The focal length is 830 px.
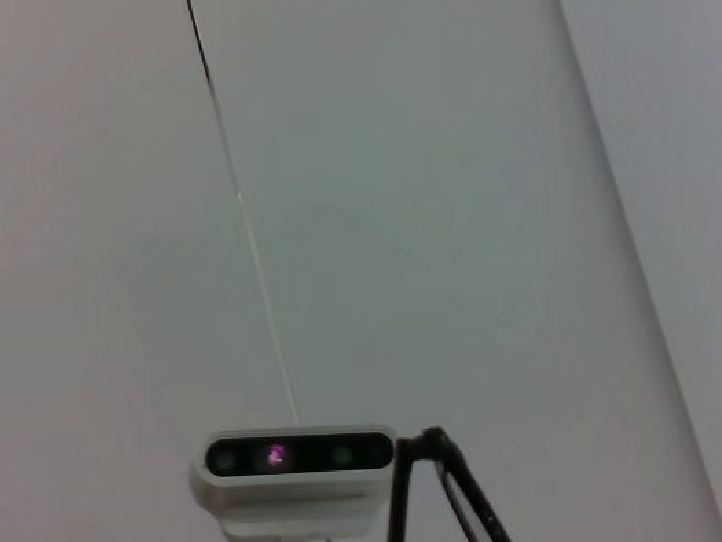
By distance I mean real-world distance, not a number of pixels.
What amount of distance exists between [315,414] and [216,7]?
0.361 metres

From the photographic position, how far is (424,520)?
0.756m

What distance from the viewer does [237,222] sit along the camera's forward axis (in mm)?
717

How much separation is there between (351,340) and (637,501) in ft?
1.001

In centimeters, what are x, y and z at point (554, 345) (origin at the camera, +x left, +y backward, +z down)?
(-17.9, -76.9, 6.9)

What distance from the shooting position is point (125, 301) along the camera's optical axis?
0.691m

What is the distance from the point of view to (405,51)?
772mm

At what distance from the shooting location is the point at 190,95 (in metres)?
0.707

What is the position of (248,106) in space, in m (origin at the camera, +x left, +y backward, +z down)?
(0.098, -0.731, -0.144)

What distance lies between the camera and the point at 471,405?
748 millimetres

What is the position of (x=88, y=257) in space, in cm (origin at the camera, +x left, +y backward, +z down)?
(22.6, -69.4, -1.1)

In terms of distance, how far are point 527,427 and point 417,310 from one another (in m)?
0.148

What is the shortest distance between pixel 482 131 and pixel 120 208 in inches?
13.06

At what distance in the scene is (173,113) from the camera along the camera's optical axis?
699mm

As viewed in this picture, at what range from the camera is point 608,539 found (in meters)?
0.761

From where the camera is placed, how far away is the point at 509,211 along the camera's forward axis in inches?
30.33

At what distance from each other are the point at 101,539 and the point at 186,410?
0.122 m

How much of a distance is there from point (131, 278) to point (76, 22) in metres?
0.214
